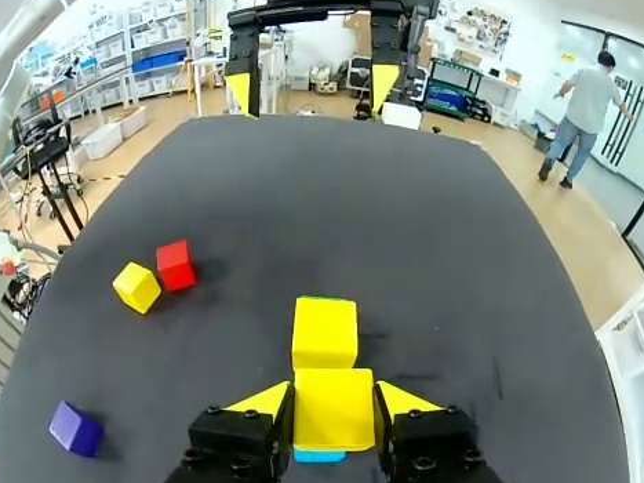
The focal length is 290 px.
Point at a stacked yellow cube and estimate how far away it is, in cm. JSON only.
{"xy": [327, 333], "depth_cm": 13.5}
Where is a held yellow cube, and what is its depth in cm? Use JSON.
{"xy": [333, 406], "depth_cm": 9.9}
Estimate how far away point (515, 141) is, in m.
3.11
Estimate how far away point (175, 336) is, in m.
0.21
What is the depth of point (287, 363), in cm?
21.3
